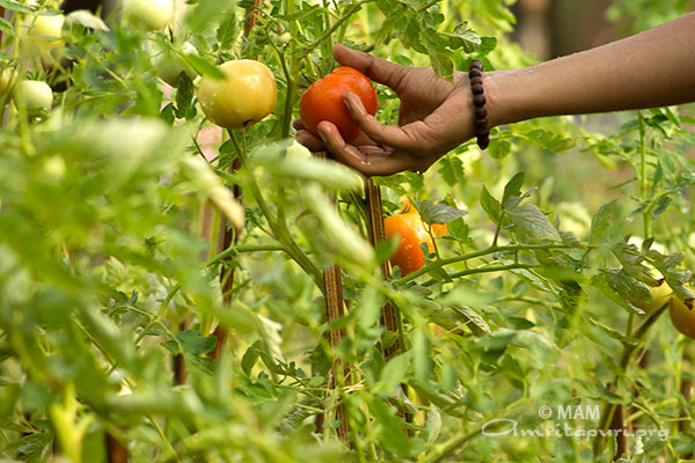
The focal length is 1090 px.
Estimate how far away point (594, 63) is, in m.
1.047
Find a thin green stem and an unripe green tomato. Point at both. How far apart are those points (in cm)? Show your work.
Thin green stem: at (477, 255), depth ~ 88.3 cm
Unripe green tomato: at (239, 94), depth ~ 87.9 cm
Gap across the image ~ 23.3 cm
Depth gap = 88.3 - 87.9 = 0.4 cm
Total distance = sqrt(gap across the image**2 + depth gap**2) = sqrt(23.3**2 + 0.4**2) = 23.3 cm
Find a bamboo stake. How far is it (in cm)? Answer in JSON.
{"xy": [335, 335], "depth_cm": 88.6}
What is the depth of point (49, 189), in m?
0.564
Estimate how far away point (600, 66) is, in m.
1.046
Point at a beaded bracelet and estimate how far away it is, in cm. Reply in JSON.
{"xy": [478, 103], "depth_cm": 101.7}
